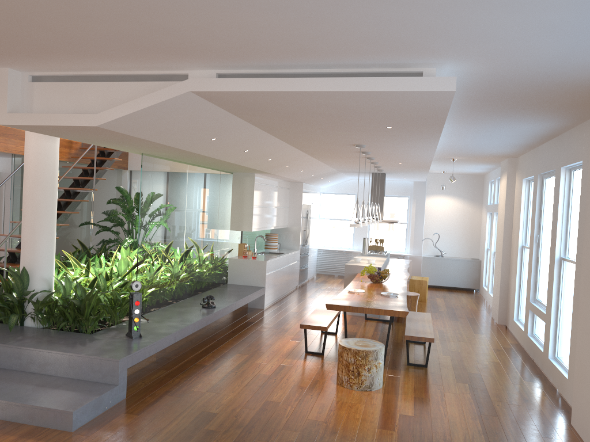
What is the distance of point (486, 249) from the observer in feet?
36.7

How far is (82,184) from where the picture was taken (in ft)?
25.0

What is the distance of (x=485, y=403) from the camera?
4771 millimetres

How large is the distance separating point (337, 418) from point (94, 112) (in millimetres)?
3145

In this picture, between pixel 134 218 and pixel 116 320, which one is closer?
pixel 116 320

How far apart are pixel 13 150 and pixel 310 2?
6025 millimetres

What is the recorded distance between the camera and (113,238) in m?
9.60

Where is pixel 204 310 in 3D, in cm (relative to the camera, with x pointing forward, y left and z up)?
(647, 114, -114)

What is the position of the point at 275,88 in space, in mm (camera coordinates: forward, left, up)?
(3465, 135, 897)

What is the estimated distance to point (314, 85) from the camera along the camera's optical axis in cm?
340

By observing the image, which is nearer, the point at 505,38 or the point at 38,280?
the point at 505,38

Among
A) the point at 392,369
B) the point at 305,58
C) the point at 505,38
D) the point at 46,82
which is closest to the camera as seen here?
the point at 505,38

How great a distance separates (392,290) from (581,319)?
2722mm

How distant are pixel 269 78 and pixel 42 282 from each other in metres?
3.48

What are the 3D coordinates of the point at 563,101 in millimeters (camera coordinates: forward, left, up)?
(4098, -2151, 963)

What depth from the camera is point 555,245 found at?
5.66 metres

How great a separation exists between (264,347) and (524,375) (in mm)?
2984

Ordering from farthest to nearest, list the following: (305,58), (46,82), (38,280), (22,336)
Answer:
(38,280) > (22,336) > (46,82) > (305,58)

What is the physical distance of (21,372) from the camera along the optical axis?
4540mm

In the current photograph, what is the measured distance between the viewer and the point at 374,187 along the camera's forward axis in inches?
414

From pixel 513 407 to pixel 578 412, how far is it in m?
0.60

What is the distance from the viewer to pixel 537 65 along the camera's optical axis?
3191 mm

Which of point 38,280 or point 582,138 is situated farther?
point 38,280
